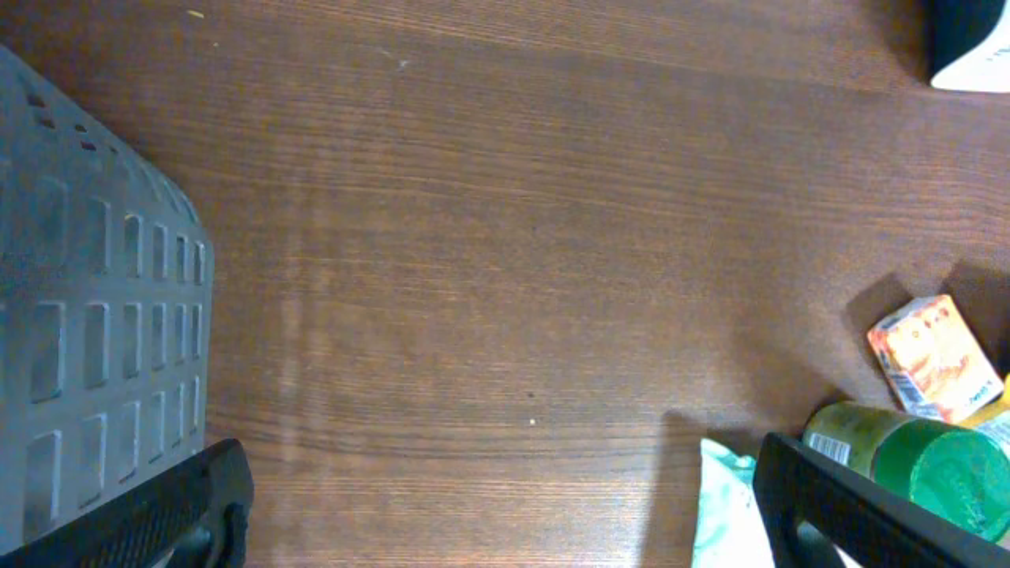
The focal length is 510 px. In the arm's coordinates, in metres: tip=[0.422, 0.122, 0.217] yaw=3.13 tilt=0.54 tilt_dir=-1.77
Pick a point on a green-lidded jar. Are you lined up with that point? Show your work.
Green-lidded jar: at (931, 459)
Where the gripper would land: (462, 365)
Error right in the image ≈ 0.247 m
Error up in the image ≈ -0.042 m
Image right, in the arm's axes = (cos(yaw), sin(yaw)) = (cos(3.13), sin(3.13)) = (-1.000, 0.012)
Image up, in the arm's axes = (-sin(yaw), cos(yaw)) = (-0.012, -1.000)
Move = error right × image right + error up × image up = 0.247 × (-1.000, 0.012) + (-0.042) × (-0.012, -1.000) = (-0.246, 0.045) m
Goal = tip + move = (0.422, 0.122) + (-0.246, 0.045) = (0.176, 0.167) m
Length of the move = √((-0.246)² + 0.045²) = 0.250 m
Lined up (within 0.02 m)? 0.250 ≥ 0.02, so no
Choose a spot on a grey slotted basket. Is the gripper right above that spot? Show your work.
Grey slotted basket: at (106, 265)
Where the gripper would land: (462, 365)
Error right in the image ≈ -0.133 m
Error up in the image ≈ 0.045 m
Image right, in the arm's axes = (cos(yaw), sin(yaw)) = (cos(3.13), sin(3.13)) = (-1.000, 0.012)
Image up, in the arm's axes = (-sin(yaw), cos(yaw)) = (-0.012, -1.000)
Move = error right × image right + error up × image up = -0.133 × (-1.000, 0.012) + 0.045 × (-0.012, -1.000) = (0.132, -0.047) m
Goal = tip + move = (0.422, 0.122) + (0.132, -0.047) = (0.554, 0.075) m
Length of the move = √(0.132² + (-0.047)²) = 0.140 m
Lined up (within 0.02 m)? 0.140 ≥ 0.02, so no
